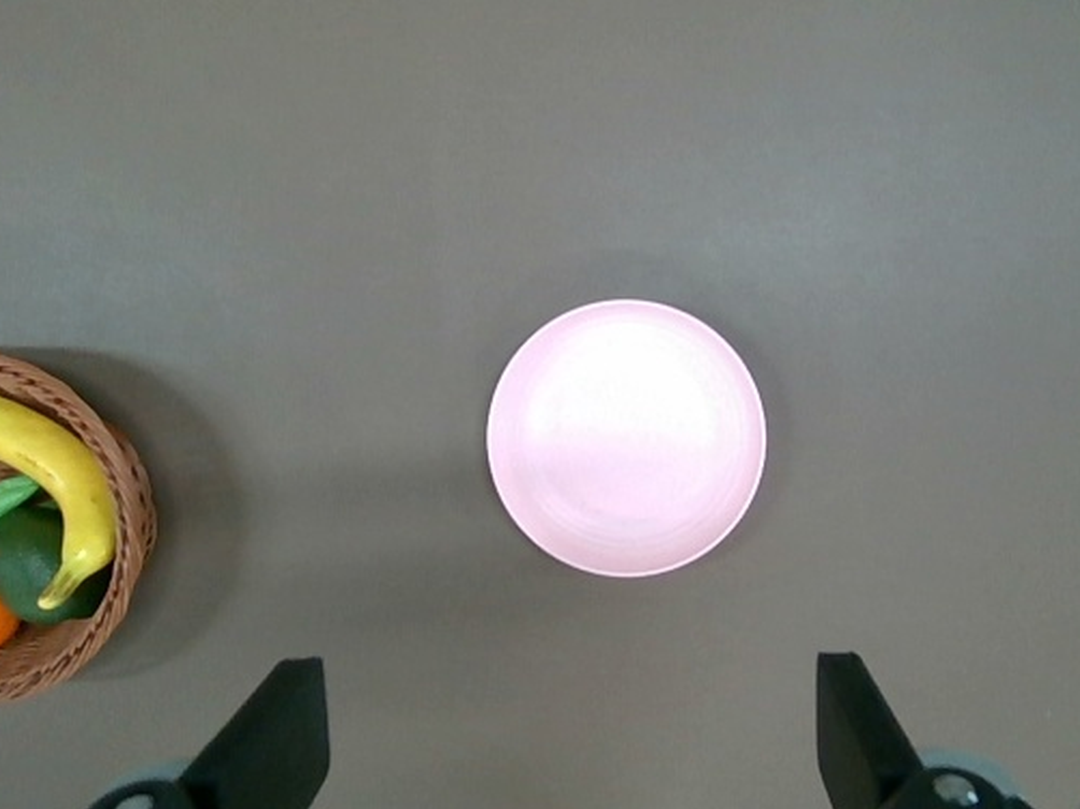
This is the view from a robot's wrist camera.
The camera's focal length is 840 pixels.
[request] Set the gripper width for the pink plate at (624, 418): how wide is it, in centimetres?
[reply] ~19.7 centimetres.
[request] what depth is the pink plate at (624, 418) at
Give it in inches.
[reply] ~23.8 inches.
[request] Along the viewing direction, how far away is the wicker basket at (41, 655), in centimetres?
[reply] ~58.2 centimetres.
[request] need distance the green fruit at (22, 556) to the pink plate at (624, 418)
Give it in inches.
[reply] ~16.6 inches.
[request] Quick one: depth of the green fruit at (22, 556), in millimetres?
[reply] ~558 millimetres.
